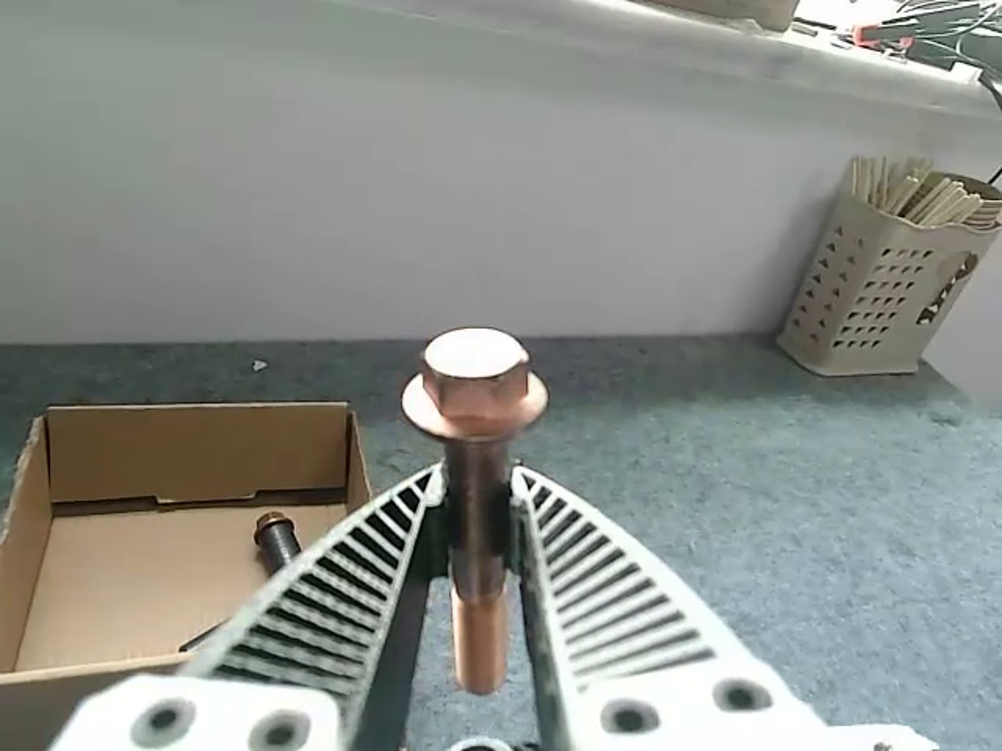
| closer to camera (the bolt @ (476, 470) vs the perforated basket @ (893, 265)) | The bolt. |
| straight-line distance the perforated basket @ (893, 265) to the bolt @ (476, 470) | 61 cm. |
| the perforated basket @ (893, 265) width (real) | 14 cm. |
